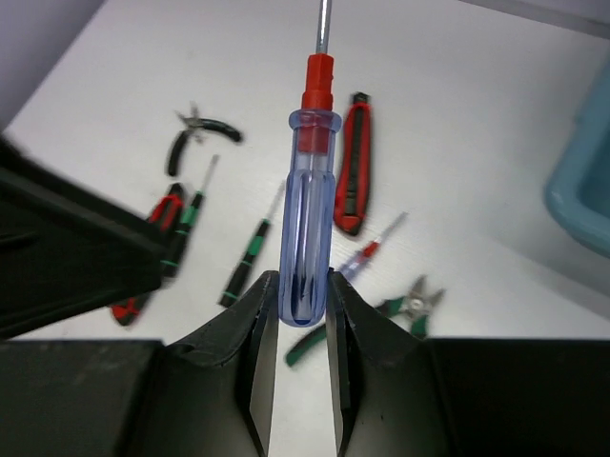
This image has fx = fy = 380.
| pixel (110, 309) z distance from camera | 0.40 meters |
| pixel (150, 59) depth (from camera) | 0.50 meters |
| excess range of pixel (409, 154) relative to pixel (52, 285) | 0.29 meters |
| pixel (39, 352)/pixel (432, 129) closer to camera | pixel (39, 352) |
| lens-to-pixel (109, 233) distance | 0.10 meters |
